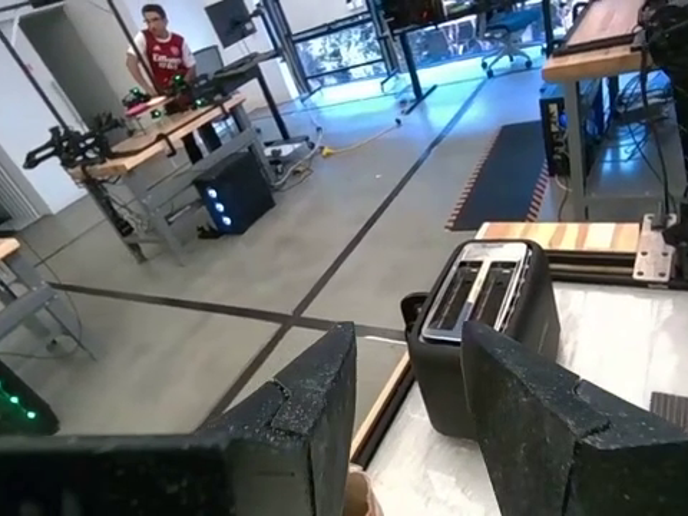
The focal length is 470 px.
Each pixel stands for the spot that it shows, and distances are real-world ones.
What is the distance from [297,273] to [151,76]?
6.618ft

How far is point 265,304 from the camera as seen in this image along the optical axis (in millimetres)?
2567

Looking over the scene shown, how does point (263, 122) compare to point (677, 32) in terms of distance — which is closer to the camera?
point (677, 32)

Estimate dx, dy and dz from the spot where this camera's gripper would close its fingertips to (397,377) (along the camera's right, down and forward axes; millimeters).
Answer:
(70, 169, 621)

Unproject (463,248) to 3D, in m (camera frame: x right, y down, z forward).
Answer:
(0.174, -0.014, 0.667)

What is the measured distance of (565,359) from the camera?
671mm

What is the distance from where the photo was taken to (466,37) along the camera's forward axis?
4084 mm

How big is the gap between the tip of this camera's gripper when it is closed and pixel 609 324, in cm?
71.1

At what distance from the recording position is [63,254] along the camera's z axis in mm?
4431

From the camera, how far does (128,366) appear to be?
8.465 ft

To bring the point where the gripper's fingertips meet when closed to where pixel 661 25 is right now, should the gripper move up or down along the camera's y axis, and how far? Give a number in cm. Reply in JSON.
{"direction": "up", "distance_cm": 30.5}

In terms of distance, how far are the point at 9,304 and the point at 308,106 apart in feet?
11.715

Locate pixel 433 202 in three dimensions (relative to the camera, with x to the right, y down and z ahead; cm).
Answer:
(54.3, -33.3, 278.7)

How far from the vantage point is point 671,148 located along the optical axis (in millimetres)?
2141

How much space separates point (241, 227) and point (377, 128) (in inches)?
62.97

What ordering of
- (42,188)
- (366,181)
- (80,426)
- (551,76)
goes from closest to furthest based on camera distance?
(551,76), (80,426), (366,181), (42,188)

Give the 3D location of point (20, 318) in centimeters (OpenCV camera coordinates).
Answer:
(-166.5, 31.5, 244.8)

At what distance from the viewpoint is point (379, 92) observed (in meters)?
4.889

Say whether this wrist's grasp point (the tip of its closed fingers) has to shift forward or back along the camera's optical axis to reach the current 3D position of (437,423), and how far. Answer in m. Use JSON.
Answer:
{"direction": "forward", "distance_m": 0.503}

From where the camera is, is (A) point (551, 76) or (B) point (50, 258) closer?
(A) point (551, 76)

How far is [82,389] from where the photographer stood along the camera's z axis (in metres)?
2.549

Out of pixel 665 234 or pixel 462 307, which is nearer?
pixel 462 307

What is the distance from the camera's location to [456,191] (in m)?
2.795

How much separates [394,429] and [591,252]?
47.0 centimetres

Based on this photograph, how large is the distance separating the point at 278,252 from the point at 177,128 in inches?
43.50

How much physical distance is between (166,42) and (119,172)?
47.15 inches

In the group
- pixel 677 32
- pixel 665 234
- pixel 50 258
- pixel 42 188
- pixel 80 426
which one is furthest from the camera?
pixel 42 188
